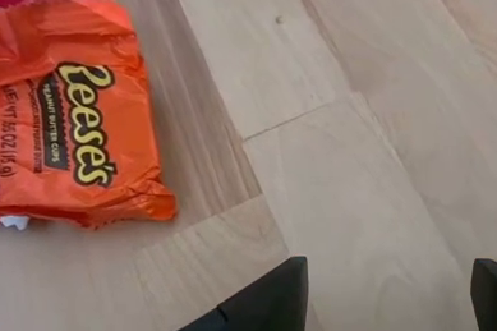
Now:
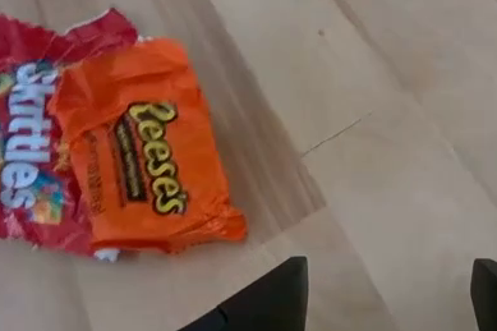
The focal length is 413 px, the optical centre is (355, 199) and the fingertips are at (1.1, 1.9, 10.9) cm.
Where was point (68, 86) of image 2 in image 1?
out of view
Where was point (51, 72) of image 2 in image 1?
out of view
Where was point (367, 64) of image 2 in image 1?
[320, 59]
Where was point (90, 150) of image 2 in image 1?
[7, 106]
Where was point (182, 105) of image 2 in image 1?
[120, 72]
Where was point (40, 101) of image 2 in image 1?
out of view
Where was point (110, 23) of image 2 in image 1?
out of view
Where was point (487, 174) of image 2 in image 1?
[425, 181]
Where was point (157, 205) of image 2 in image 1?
[79, 173]
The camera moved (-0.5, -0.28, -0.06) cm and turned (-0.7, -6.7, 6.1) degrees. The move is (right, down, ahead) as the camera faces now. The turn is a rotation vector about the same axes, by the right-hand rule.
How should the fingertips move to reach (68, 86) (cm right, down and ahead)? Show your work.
Same point in image 1: out of view, so can't triangulate
Depth by eye ≈ 13.7 cm
Right of the camera = (x - centre x) × depth / focal length = (68 - 355) × 13.7 / 413 = -9.5 cm
Down from the camera = (y - centre y) × depth / focal length = (86 - 199) × 13.7 / 413 = -3.7 cm
Offset = (right, down, depth) - fingertips = (-9.5, -3.7, 13.7) - (1.1, 1.9, 10.9) = (-10.6, -5.6, 2.8) cm
Between the fingers? no
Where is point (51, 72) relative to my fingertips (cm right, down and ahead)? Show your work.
Same point in image 1: out of view, so can't triangulate
Depth by eye ≈ 14.6 cm
Right of the camera ≈ -10.9 cm
Down from the camera ≈ -4.6 cm
Offset = (right, down, depth) - fingertips = (-10.9, -4.6, 14.6) - (1.1, 1.9, 10.9) = (-12.0, -6.5, 3.7) cm
Between the fingers? no
